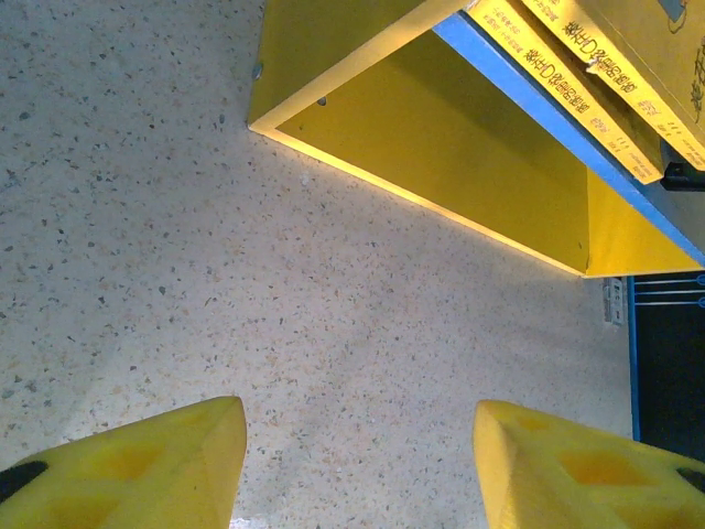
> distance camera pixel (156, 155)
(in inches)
8.8 inches
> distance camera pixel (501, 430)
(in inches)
3.0 inches
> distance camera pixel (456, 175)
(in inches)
15.0 inches
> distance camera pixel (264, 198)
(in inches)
10.4 inches
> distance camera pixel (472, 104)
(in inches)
16.1 inches
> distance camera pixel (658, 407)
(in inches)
27.0 inches
